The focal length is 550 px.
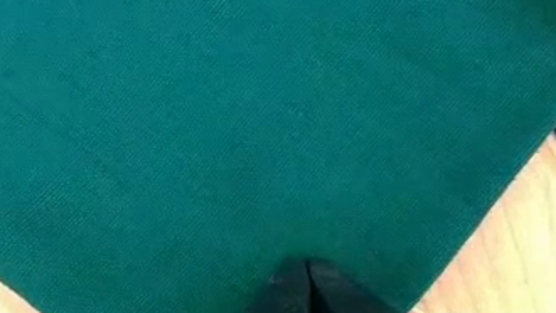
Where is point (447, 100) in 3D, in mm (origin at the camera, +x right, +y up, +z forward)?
(29, 10, 97)

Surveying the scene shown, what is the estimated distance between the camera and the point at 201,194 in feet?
0.306

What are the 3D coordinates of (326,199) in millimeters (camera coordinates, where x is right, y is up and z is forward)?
(8, -8, 95)

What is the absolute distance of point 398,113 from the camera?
0.096 m

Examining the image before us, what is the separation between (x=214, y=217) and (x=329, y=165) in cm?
2.2

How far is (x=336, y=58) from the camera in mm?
97

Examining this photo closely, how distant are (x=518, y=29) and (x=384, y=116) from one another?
2.7 cm

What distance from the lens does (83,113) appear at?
9.3cm

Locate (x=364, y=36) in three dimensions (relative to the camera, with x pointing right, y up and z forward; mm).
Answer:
(15, 21, 97)

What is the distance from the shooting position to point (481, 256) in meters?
0.099

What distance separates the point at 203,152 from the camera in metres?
0.094

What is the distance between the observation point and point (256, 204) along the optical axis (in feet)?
0.308

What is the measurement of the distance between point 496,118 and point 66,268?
0.257 ft

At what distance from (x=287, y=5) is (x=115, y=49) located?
1.22 inches

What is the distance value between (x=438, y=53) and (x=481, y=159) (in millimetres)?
20

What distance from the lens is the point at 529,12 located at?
3.86 inches

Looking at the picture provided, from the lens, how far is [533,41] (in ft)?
0.321

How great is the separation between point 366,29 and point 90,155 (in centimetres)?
5.3
